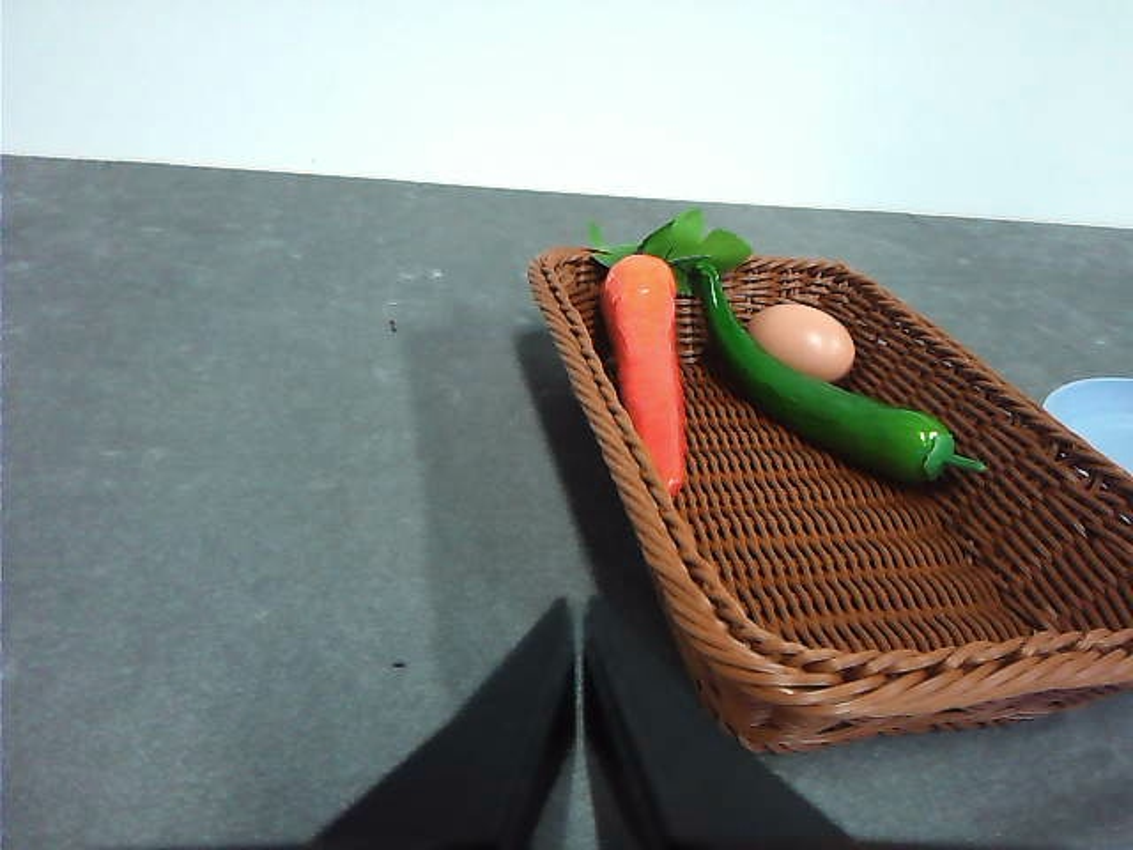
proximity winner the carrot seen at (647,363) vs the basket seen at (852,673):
basket
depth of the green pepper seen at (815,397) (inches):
15
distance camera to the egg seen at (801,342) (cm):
42
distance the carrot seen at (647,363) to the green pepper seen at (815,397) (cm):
9
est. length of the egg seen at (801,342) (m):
0.06
